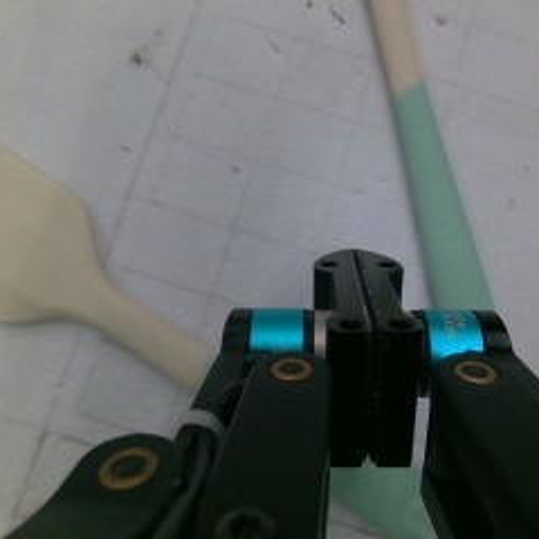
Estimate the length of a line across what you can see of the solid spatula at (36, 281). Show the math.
Physical size ≈ 3.6 cm
Edges: (11, 322), (82, 208)
Size in pixels = √((82 - 11)² + (322 - 208)²) = 134 px
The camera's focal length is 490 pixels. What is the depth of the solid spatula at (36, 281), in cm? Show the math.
Depth = focal length · physical size / size in pixels = 490 · 3.6 / 134 = 13.2 cm
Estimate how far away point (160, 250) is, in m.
0.133
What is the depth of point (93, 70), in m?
0.139
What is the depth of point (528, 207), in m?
0.136
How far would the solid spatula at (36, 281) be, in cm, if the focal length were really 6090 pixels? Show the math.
Depth = focal length · physical size / size in pixels = 6090 · 3.6 / 134 = 163.6 cm
